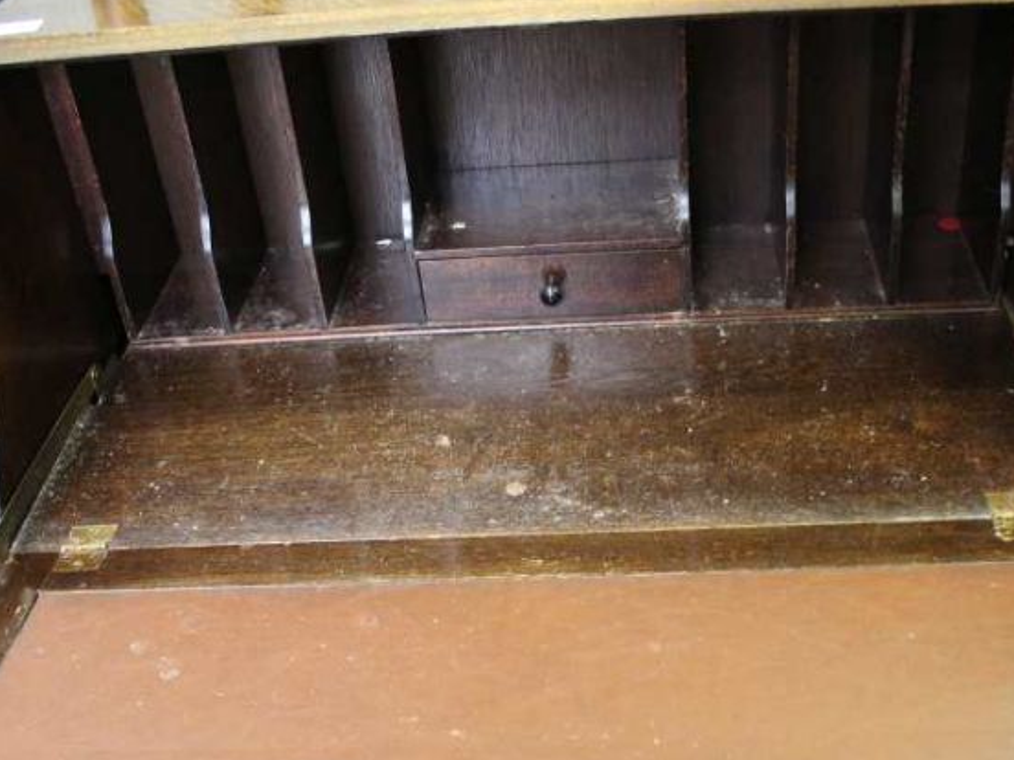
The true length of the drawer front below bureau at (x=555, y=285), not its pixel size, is 0.20m.
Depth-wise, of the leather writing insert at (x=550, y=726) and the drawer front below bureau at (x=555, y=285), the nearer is the leather writing insert.
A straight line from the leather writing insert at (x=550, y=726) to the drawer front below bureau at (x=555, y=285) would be 0.43m long.
